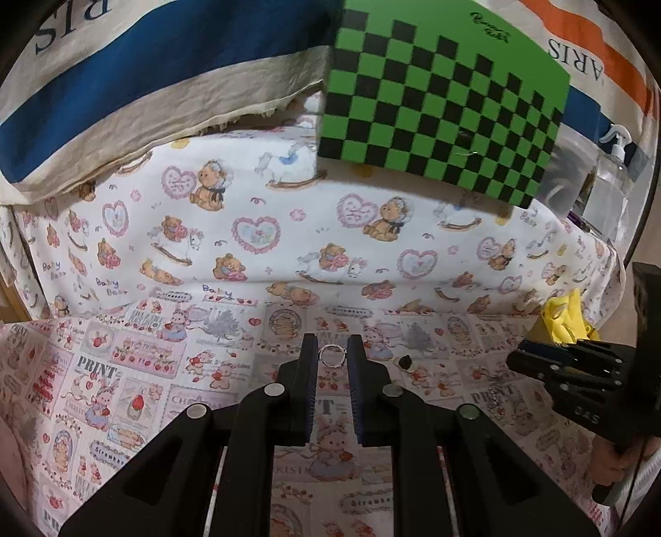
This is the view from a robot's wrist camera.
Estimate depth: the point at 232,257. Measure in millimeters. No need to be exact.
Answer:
about 193 mm
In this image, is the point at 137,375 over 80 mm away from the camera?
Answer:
yes
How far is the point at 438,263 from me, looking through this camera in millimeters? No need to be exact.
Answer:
about 207 mm
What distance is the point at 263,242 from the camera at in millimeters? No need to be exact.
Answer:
about 186 mm
